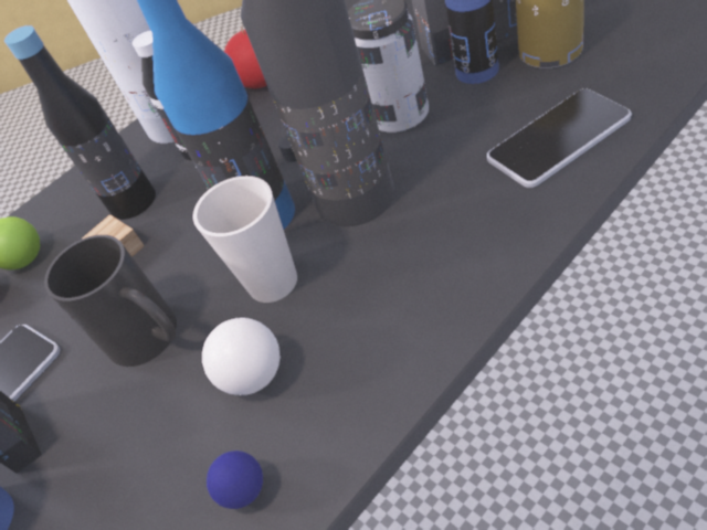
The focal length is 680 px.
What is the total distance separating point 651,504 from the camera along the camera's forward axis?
133.5 centimetres

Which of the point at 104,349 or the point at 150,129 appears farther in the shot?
the point at 150,129

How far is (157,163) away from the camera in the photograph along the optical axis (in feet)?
2.838

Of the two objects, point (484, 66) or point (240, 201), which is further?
point (484, 66)

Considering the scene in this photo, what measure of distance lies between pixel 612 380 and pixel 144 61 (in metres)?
1.212

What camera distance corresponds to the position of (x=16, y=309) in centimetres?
75.3

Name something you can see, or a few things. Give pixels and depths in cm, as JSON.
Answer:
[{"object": "cup", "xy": [251, 244], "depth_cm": 59.8}, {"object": "ball", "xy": [234, 479], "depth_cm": 51.3}, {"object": "phone", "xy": [558, 137], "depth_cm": 71.2}, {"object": "mug", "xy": [112, 300], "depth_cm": 59.5}]

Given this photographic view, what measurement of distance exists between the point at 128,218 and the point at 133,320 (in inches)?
8.81

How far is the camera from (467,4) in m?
0.739

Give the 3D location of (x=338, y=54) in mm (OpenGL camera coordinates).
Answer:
(-13, 177, -572)

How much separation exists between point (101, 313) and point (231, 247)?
0.128m

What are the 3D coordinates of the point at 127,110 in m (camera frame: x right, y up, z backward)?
(-0.906, 0.618, -2.725)

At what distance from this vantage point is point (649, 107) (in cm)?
72.0

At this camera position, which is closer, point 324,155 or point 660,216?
point 324,155

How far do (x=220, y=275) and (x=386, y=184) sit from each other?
19.7 centimetres

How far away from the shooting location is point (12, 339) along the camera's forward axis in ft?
2.338

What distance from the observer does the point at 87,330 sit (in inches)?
24.38

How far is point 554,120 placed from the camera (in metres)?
0.730
